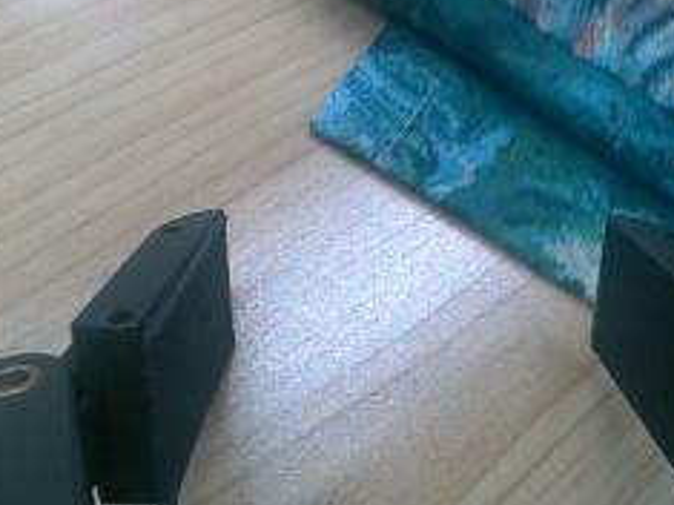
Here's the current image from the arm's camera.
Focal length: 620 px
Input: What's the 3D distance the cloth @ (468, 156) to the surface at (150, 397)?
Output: 85 millimeters
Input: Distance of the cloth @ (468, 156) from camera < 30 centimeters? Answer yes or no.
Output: yes
